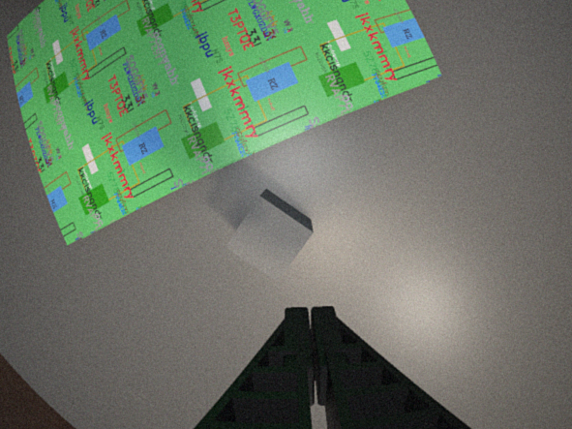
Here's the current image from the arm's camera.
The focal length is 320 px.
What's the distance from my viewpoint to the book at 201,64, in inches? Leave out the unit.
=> 5.8
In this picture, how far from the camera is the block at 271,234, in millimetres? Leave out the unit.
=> 149
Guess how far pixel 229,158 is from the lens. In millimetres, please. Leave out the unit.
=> 155
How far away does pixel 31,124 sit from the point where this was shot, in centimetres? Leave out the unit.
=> 15.5
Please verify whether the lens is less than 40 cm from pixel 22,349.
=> yes
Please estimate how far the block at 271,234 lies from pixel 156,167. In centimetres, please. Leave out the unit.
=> 6.9
